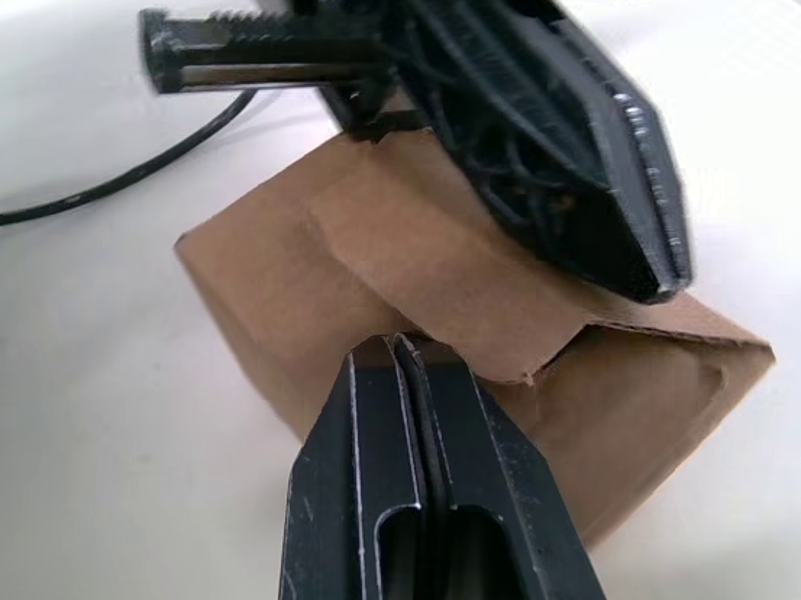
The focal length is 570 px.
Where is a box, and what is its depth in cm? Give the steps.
Location: (368, 239)
Endpoints: (233, 204), (670, 475)
Apparent span = √((670 - 233)² + (475 - 204)²) = 514 px
True span ≈ 10.3 cm
Distance = focal length × true span / apparent span = 570 × 10.3 / 514 = 11.4 cm
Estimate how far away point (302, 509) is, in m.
0.06
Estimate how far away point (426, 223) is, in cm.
11.8
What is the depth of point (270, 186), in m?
0.13
